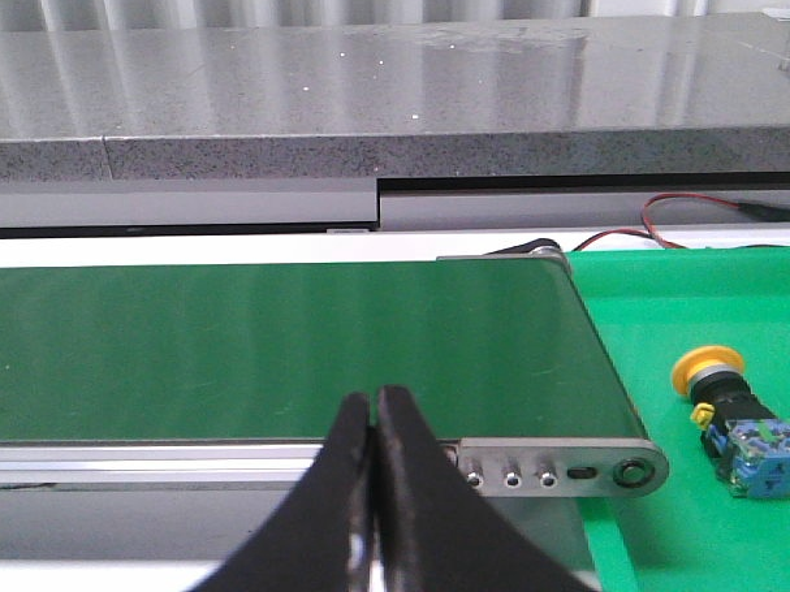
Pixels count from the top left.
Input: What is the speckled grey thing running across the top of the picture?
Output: It is a slab that looks like polished stone, such as granite.
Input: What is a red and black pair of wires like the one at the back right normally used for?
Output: Carrying electricity
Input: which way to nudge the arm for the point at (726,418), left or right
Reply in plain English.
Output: I'm going with right.
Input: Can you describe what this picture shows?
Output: A dark green panel with a silver metal edge lies on a white and bright green surface, with a small black, yellow and blue object to its right, wires behind it, a speckled grey stone slab at the back and a blurry dark shape in front.
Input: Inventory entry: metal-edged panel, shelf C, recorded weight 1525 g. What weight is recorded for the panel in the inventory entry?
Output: The recorded weight is 1525 g.
